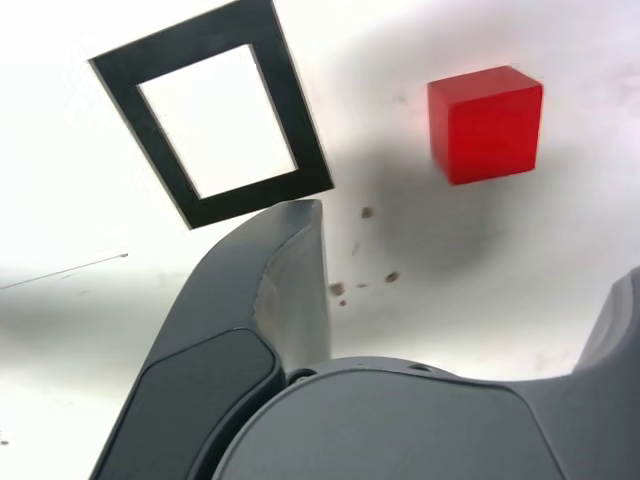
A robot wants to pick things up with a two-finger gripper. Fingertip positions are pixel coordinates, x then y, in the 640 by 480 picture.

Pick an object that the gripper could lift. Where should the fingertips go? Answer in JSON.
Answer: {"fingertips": [[388, 133], [562, 93]]}

